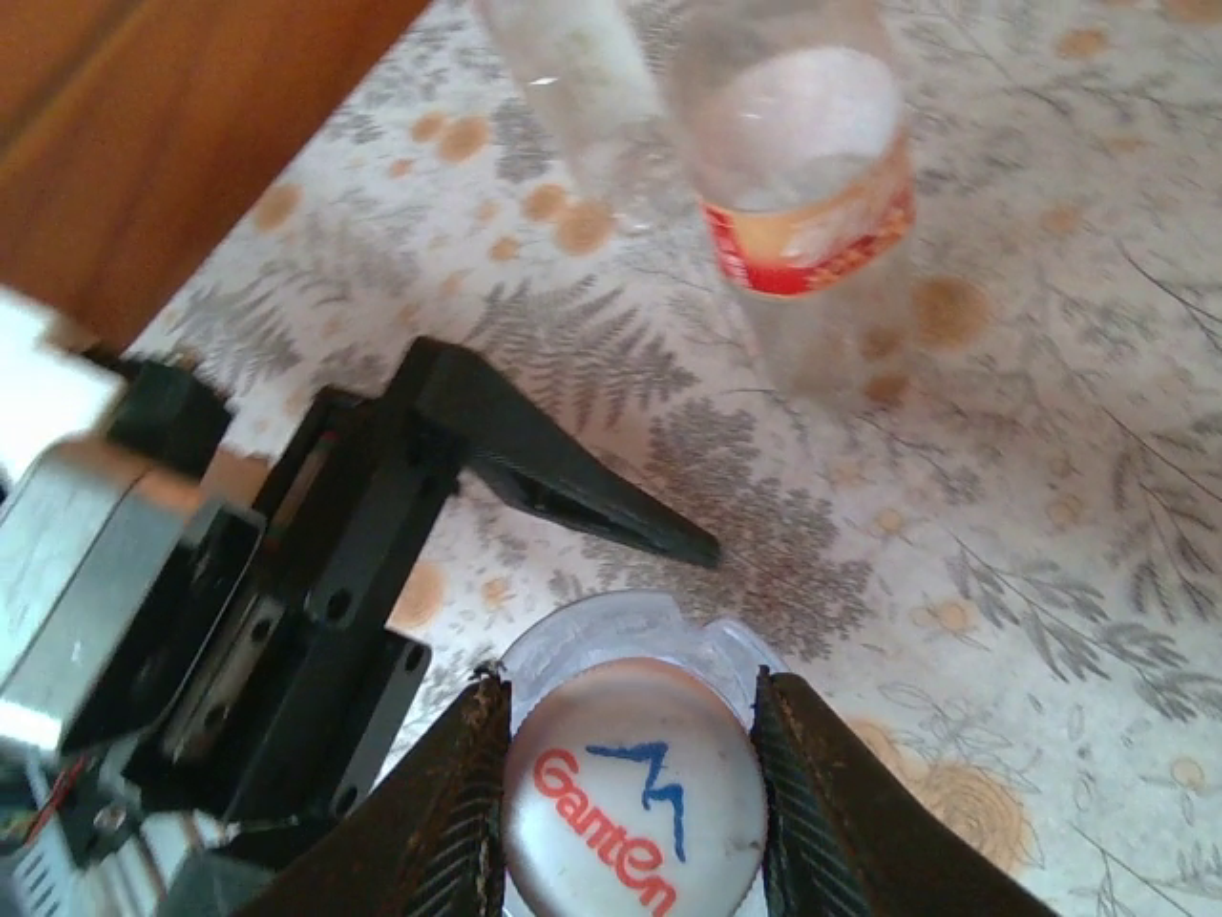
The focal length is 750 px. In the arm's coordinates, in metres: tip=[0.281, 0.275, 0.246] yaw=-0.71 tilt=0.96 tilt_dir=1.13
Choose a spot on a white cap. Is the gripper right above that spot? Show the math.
White cap: at (642, 755)
Spot straight below the gripper: (629, 714)
Gap right in the image ≈ 0.005 m
Gap up in the image ≈ -0.006 m
Image right, in the arm's axes = (cos(yaw), sin(yaw)) = (cos(-0.71), sin(-0.71)) = (0.758, -0.652)
Image up, in the arm's axes = (-sin(yaw), cos(yaw)) = (0.652, 0.758)
Move = gap right · image right + gap up · image up = 0.005 · (0.758, -0.652) + (-0.006) · (0.652, 0.758) = (0.000, -0.008) m
Goal = tip + move = (0.281, 0.275) + (0.000, -0.008) = (0.281, 0.267) m
Distance to move = √(0.000² + (-0.008)²) = 0.008 m
Lined up (within 0.02 m)? 0.008 < 0.02, so yes
